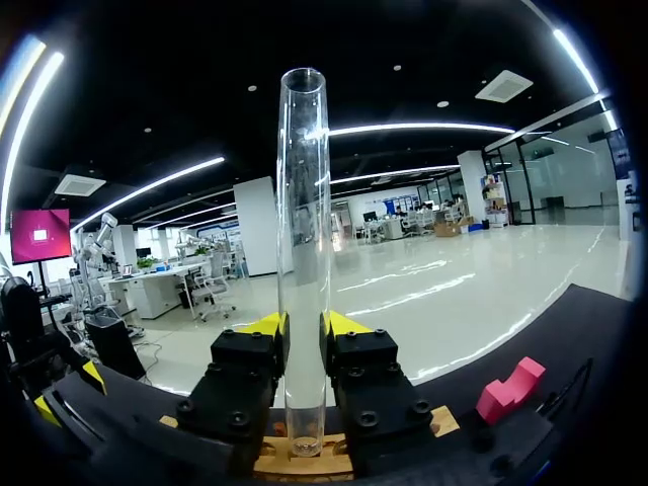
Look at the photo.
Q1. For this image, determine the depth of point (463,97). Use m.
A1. 2.43

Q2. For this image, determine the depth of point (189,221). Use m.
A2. 5.32

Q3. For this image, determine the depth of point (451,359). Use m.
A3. 1.04

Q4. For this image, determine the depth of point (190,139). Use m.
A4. 2.64

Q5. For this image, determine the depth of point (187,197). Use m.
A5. 4.99

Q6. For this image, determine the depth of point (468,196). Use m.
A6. 4.86

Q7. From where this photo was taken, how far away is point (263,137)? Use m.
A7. 3.29

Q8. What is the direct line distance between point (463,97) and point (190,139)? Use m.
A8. 4.59

